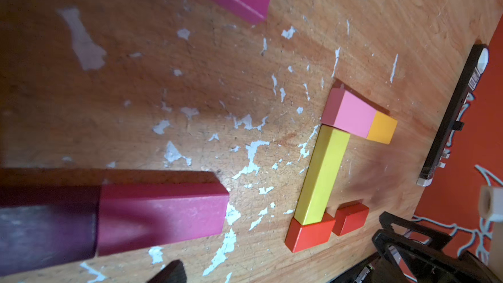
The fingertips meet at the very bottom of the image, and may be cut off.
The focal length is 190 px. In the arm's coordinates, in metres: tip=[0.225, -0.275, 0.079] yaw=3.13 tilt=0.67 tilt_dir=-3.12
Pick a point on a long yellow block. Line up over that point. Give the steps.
Long yellow block: at (333, 139)
Spot straight below the gripper: (225, 205)
Offset right in the image ≈ 0.096 m
Offset up in the image ≈ 0.029 m
Image right, in the arm's axes = (cos(yaw), sin(yaw)) = (cos(3.13), sin(3.13)) = (-1.000, 0.012)
Image up, in the arm's axes = (-sin(yaw), cos(yaw)) = (-0.012, -1.000)
Move = offset right × image right + offset up × image up = 0.096 × (-1.000, 0.012) + 0.029 × (-0.012, -1.000) = (-0.096, -0.028) m
Target = tip + move = (0.225, -0.275) + (-0.096, -0.028) = (0.129, -0.303) m
Distance to move = √((-0.096)² + (-0.028)²) = 0.100 m
Already lined up (within 0.02 m)? 0.100 ≥ 0.02, so no
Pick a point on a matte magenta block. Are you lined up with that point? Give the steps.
Matte magenta block: at (147, 214)
Spot straight below the gripper: (225, 205)
Offset right in the image ≈ -0.043 m
Offset up in the image ≈ 0.023 m (as if seen from straight overhead; perspective puts the point's pixel below the landing spot)
Image right, in the arm's axes = (cos(yaw), sin(yaw)) = (cos(3.13), sin(3.13)) = (-1.000, 0.012)
Image up, in the arm's axes = (-sin(yaw), cos(yaw)) = (-0.012, -1.000)
Move = offset right × image right + offset up × image up = -0.043 × (-1.000, 0.012) + 0.023 × (-0.012, -1.000) = (0.043, -0.024) m
Target = tip + move = (0.225, -0.275) + (0.043, -0.024) = (0.268, -0.299) m
Distance to move = √(0.043² + (-0.024)²) = 0.049 m
Lined up (within 0.02 m)? 0.049 ≥ 0.02, so no
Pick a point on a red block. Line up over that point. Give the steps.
Red block: at (350, 217)
Spot straight below the gripper: (225, 205)
Offset right in the image ≈ 0.149 m
Offset up in the image ≈ -0.079 m
Image right, in the arm's axes = (cos(yaw), sin(yaw)) = (cos(3.13), sin(3.13)) = (-1.000, 0.012)
Image up, in the arm's axes = (-sin(yaw), cos(yaw)) = (-0.012, -1.000)
Move = offset right × image right + offset up × image up = 0.149 × (-1.000, 0.012) + (-0.079) × (-0.012, -1.000) = (-0.148, 0.081) m
Target = tip + move = (0.225, -0.275) + (-0.148, 0.081) = (0.077, -0.194) m
Distance to move = √((-0.148)² + 0.081²) = 0.169 m
Already lined up (within 0.02 m)? 0.169 ≥ 0.02, so no
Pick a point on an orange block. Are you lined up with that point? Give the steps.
Orange block: at (304, 237)
Spot straight below the gripper: (225, 205)
Offset right in the image ≈ 0.068 m
Offset up in the image ≈ -0.060 m
Image right, in the arm's axes = (cos(yaw), sin(yaw)) = (cos(3.13), sin(3.13)) = (-1.000, 0.012)
Image up, in the arm's axes = (-sin(yaw), cos(yaw)) = (-0.012, -1.000)
Move = offset right × image right + offset up × image up = 0.068 × (-1.000, 0.012) + (-0.060) × (-0.012, -1.000) = (-0.067, 0.061) m
Target = tip + move = (0.225, -0.275) + (-0.067, 0.061) = (0.158, -0.214) m
Distance to move = √((-0.067)² + 0.061²) = 0.091 m
Lined up (within 0.02 m)? 0.091 ≥ 0.02, so no
